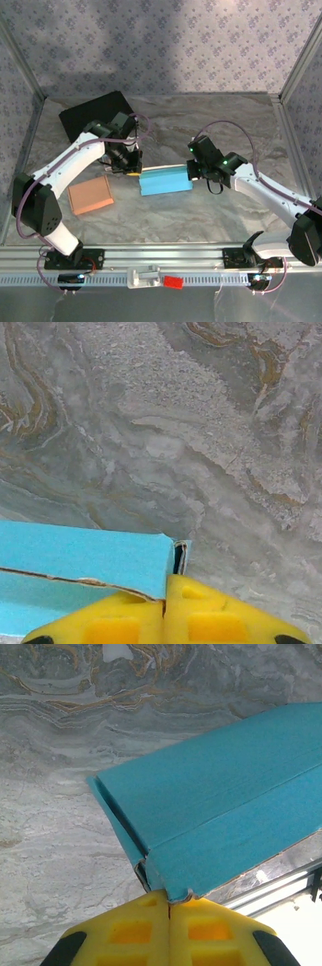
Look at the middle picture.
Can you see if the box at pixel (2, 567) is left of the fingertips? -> Yes
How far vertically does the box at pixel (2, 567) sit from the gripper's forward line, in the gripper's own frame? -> 6 mm up
